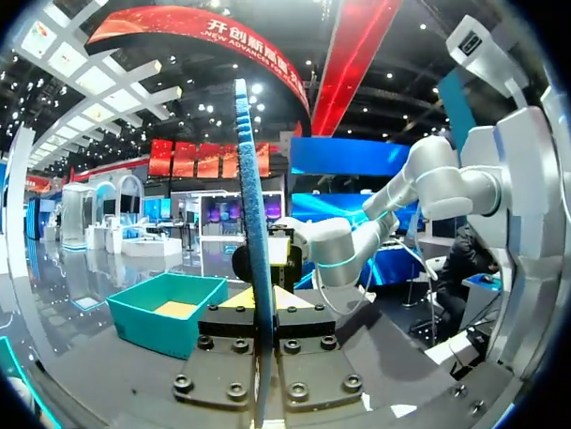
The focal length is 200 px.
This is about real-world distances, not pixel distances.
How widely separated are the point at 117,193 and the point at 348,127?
25.706 ft

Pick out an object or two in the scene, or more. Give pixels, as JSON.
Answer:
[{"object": "insole", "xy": [249, 224]}]

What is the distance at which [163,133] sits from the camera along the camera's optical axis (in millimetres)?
6167

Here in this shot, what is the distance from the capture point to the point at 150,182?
6157mm

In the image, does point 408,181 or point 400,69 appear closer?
point 408,181

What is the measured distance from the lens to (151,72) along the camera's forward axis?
3083 millimetres

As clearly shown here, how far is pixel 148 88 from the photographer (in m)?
3.91

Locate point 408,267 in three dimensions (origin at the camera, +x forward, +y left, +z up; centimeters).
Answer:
(231.7, -171.9, -72.3)

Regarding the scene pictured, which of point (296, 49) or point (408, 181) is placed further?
point (296, 49)

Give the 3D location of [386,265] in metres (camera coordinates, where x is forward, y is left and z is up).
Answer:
(2.335, -1.350, -0.666)

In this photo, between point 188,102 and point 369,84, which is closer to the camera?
point 369,84

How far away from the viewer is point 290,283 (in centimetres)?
29.2

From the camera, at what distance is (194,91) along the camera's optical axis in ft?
14.85

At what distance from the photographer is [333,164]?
96.34 inches

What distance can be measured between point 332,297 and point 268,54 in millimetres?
4483

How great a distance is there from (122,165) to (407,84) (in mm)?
10482

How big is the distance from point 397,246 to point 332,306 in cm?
214.2

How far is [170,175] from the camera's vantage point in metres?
6.23
